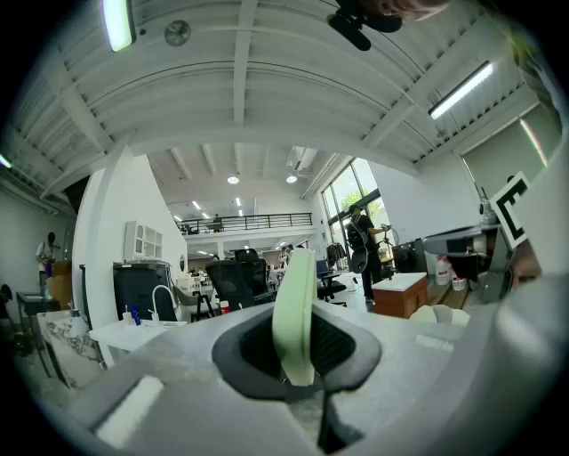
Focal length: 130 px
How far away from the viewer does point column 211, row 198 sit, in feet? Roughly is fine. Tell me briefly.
The depth is 21 feet.
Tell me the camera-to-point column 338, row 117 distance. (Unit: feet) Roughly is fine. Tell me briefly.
4 feet or so.
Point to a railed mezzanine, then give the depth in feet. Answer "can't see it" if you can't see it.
column 244, row 221, 22 feet
